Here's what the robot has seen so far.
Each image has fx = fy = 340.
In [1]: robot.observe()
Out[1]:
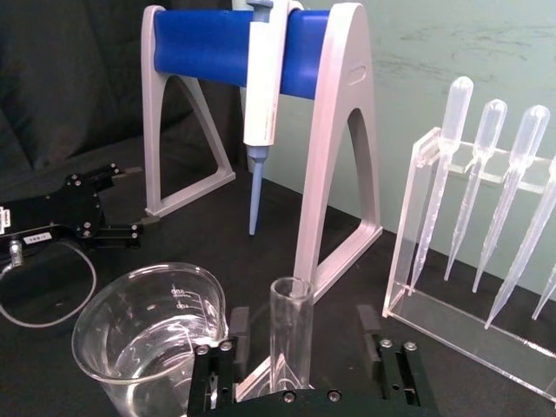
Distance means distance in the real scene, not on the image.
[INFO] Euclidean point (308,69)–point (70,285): 37.7 cm.
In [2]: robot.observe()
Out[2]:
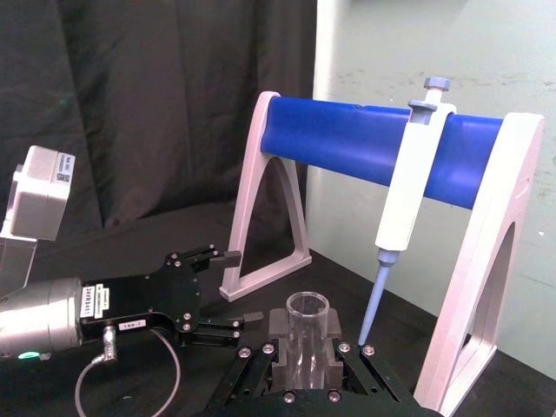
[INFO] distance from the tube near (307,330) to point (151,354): 33.0 cm.
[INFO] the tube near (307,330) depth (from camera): 13.8 cm.
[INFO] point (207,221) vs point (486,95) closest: Point (486,95).
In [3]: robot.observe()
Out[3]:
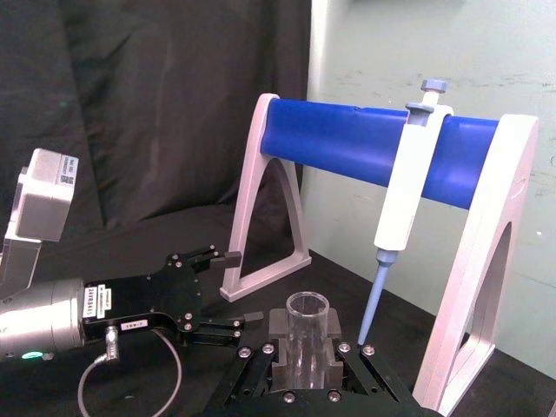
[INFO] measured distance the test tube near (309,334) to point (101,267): 54.2 cm.
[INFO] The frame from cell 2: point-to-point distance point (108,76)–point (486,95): 67.9 cm.
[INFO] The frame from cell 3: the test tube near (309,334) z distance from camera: 14.2 cm.
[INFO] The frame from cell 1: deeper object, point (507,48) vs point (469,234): Point (469,234).
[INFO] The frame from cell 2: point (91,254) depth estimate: 61.1 cm.
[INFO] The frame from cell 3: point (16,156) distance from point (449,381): 71.5 cm.
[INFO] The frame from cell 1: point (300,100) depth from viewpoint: 87.9 cm.
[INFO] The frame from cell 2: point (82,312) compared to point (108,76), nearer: Point (82,312).
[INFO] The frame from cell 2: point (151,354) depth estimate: 40.0 cm.
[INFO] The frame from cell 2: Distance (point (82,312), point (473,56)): 70.3 cm.
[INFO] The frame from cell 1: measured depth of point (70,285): 42.0 cm.
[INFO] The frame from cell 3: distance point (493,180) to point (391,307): 30.0 cm.
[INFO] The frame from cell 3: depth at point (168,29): 64.3 cm.
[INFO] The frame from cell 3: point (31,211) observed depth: 19.1 cm.
